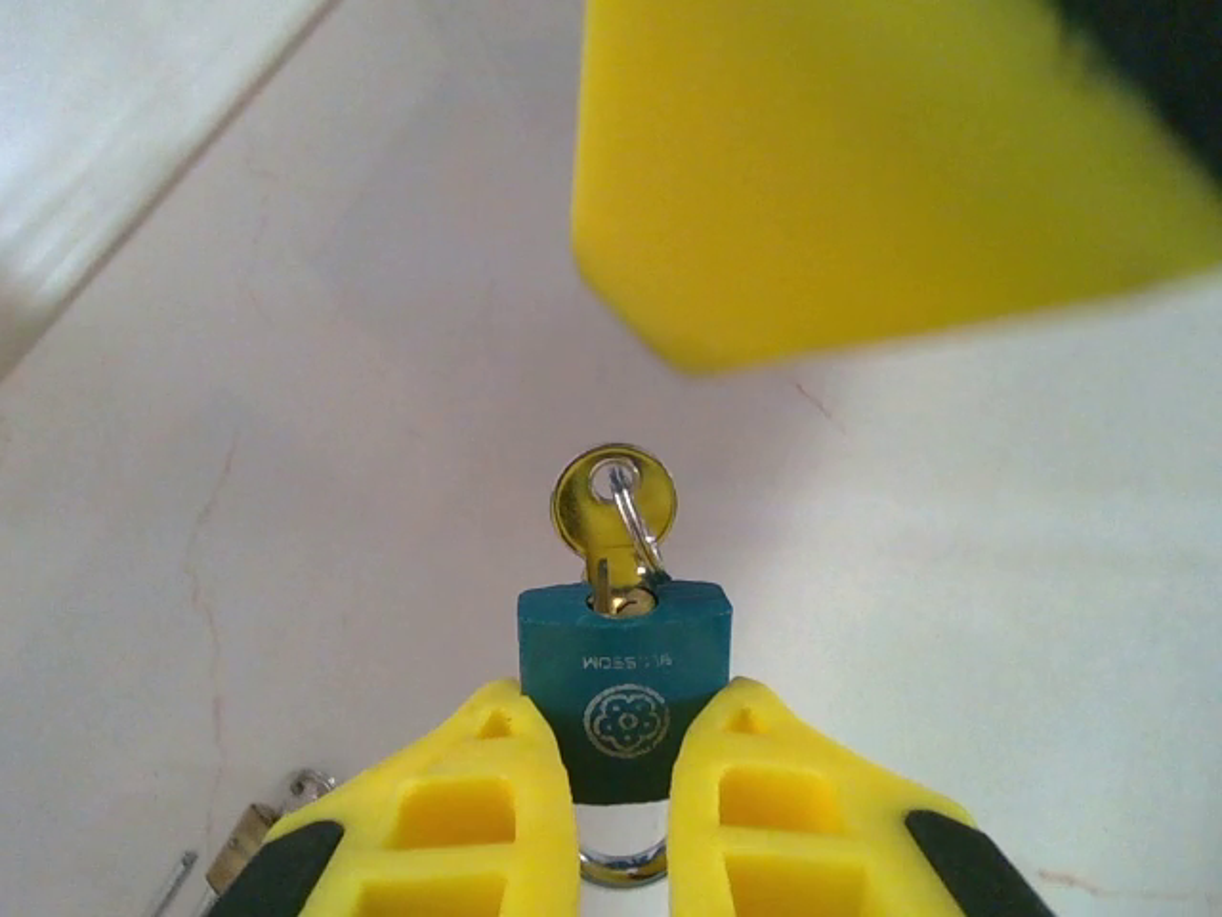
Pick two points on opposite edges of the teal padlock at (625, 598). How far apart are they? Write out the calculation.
Physical span ≈ 4.2 cm
Opposite edges: (625, 446), (625, 805)
Span in the image = 805 - 446 = 359 px
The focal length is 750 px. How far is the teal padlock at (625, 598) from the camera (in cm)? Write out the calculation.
Depth = focal length × physical span / span in the image = 750 × 4.2 / 359 = 8.8 cm
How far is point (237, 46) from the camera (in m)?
0.544
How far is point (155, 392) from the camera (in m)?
0.407
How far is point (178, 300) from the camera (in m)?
0.444
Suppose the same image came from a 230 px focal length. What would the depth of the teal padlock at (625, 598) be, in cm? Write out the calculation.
Depth = focal length × physical span / span in the image = 230 × 4.2 / 359 = 2.7 cm
